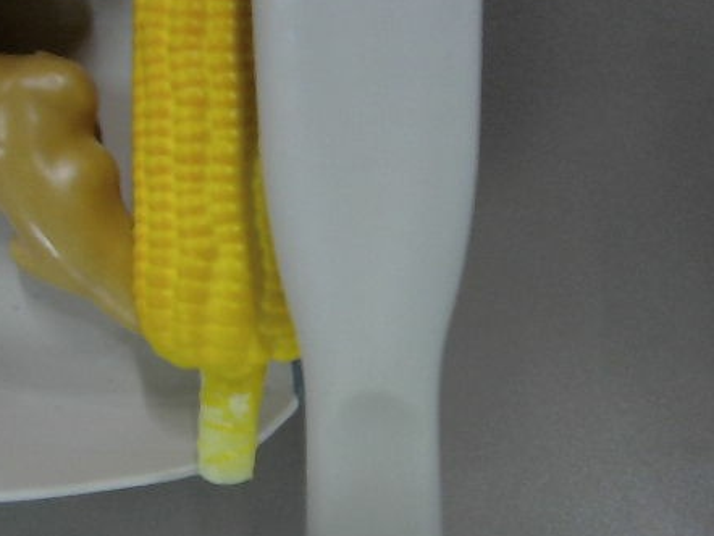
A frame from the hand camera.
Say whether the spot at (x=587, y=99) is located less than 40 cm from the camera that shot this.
Yes
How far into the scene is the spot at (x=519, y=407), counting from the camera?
From where the picture was taken, the spot at (x=519, y=407) is about 22.3 cm away.
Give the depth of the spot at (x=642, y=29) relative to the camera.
The spot at (x=642, y=29) appears at a camera distance of 20.0 cm.
